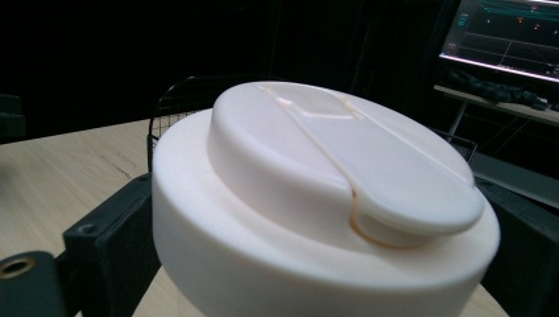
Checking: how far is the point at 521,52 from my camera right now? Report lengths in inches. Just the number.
58.2

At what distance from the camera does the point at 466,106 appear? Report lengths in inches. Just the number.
66.3

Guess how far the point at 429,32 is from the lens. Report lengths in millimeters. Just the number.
1458

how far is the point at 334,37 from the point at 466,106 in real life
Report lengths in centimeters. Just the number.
88.8

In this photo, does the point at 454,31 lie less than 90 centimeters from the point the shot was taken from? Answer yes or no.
no

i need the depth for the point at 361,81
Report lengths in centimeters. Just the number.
197.8

